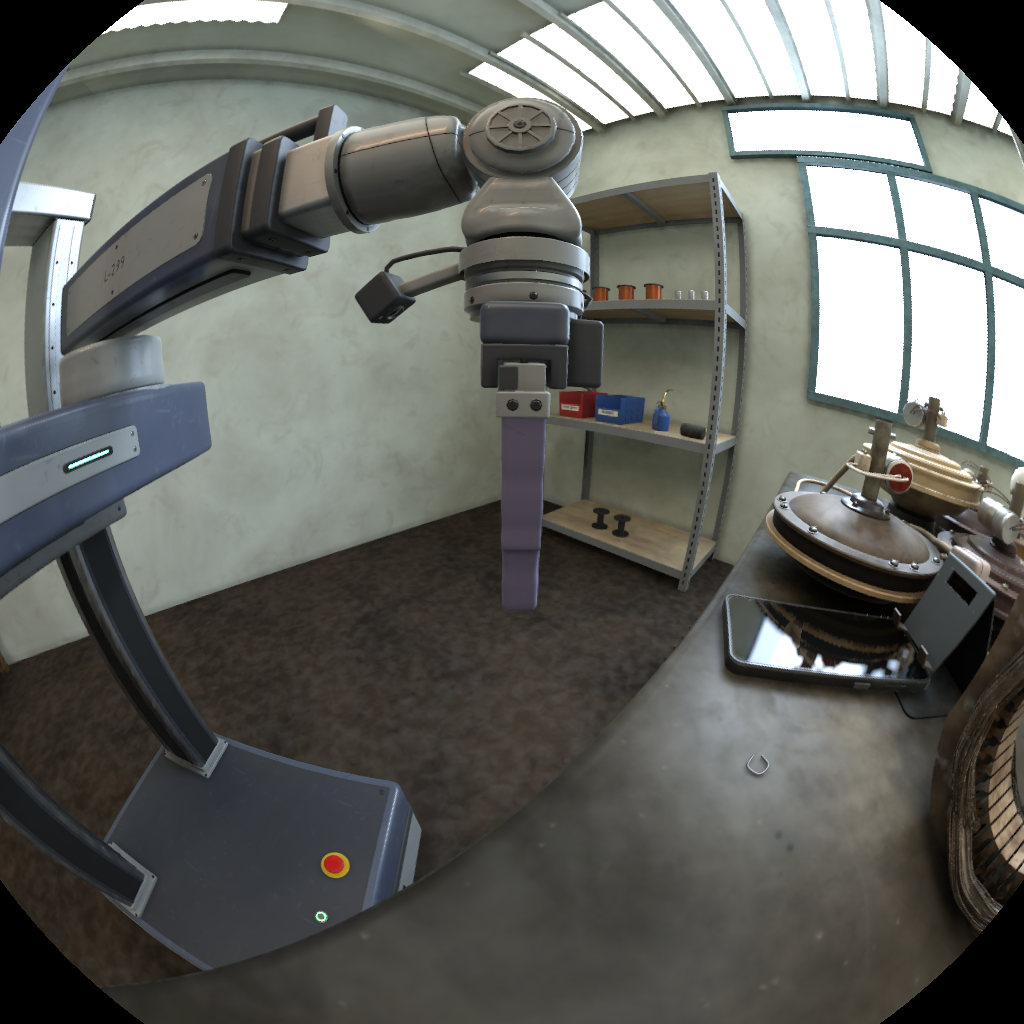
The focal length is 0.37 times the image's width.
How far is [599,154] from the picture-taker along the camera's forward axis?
60.41 inches

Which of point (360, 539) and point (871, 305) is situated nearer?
point (871, 305)

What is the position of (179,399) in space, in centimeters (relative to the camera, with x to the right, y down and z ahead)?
(-35.3, -11.9, 28.1)

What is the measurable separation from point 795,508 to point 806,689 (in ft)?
0.564

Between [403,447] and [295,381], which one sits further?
[403,447]

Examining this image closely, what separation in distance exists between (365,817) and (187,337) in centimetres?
176.5

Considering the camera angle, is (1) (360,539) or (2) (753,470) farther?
(1) (360,539)

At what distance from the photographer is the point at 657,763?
13.3 cm

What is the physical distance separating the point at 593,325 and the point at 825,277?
184.8cm

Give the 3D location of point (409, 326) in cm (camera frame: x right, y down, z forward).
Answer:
(-54.4, -98.4, 180.3)

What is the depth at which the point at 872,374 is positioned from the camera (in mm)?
1025

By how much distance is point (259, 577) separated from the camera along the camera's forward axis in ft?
5.196

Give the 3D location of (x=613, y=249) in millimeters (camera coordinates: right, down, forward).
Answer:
(575, -1488, 1745)

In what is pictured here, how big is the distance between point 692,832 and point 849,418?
184.9 centimetres

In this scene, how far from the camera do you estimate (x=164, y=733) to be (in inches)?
15.71

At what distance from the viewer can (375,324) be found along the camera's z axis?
5.475 ft

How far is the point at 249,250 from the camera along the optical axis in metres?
0.154

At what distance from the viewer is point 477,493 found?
8.172 feet

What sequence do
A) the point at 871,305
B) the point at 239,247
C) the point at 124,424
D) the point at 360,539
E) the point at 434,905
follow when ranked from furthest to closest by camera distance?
the point at 360,539 → the point at 871,305 → the point at 124,424 → the point at 239,247 → the point at 434,905

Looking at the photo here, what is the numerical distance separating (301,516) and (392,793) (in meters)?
1.519

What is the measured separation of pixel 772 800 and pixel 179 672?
163.1 cm

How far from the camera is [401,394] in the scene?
1902 mm

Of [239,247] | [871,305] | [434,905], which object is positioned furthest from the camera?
[871,305]
